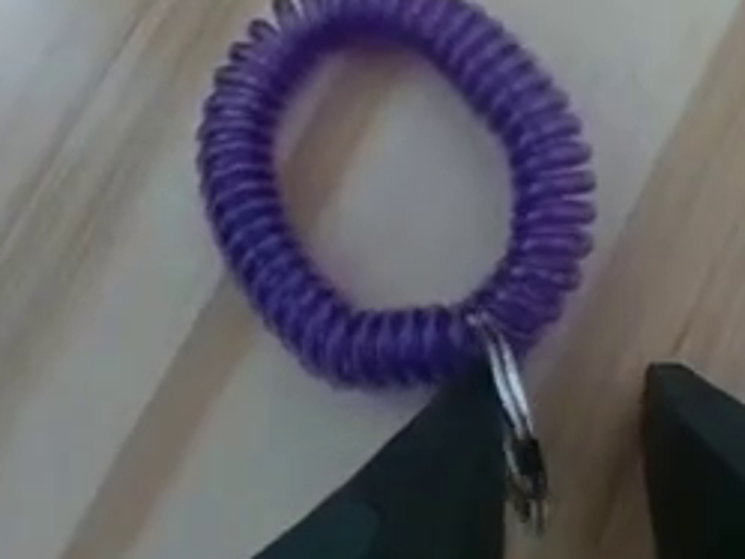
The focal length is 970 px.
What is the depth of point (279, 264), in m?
0.115
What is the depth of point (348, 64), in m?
0.128
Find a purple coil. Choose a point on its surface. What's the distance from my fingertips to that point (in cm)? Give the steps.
Where the fingertips would meet: pixel (577, 397), depth ≈ 10.9 cm
Purple coil: pixel (369, 348), depth ≈ 10.8 cm
Forward = object depth − fingertip depth = 10.8 − 10.9 = -0.1 cm
Right of the fingertips ≈ -2.3 cm
Down from the fingertips ≈ -0.6 cm
Total distance = √(forward² + right² + down²) = √((-0.1)² + (-2.3)² + (-0.6)²) = 2.4 cm
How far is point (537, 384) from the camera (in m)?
0.113
